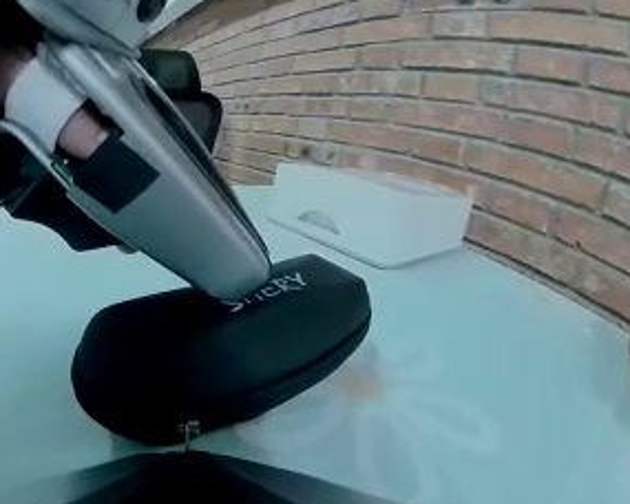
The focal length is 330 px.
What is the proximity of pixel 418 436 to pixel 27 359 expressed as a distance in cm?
21.3

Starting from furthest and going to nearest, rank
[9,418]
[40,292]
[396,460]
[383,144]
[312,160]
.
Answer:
[312,160] → [383,144] → [40,292] → [396,460] → [9,418]

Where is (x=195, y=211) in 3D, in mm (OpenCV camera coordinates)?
(-41, -15, 111)

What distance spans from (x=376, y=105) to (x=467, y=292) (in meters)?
0.527

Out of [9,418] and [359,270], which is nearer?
[9,418]

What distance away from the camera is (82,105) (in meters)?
0.088

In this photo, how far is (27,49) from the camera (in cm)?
7.7

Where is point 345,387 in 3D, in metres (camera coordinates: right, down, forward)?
(0.020, 0.075, 0.183)

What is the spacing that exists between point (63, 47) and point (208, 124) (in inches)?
45.03

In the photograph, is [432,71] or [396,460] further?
[432,71]

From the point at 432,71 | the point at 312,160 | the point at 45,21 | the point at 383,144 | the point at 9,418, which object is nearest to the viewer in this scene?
the point at 45,21

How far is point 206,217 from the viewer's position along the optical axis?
11.4 cm

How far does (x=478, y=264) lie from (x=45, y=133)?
20.93 inches

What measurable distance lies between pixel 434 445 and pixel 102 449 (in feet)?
0.513

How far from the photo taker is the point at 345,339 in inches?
6.28

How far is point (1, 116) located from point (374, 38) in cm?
82.3

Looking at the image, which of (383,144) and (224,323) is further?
(383,144)

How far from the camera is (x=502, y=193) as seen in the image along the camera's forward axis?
0.588m

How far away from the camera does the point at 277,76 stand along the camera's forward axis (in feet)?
3.254

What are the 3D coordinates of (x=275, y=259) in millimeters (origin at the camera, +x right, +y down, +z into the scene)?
(-40, 8, 350)

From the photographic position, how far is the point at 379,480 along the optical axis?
0.425 ft

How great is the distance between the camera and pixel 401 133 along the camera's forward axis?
2.372 ft

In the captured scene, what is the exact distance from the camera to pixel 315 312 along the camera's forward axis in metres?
0.150
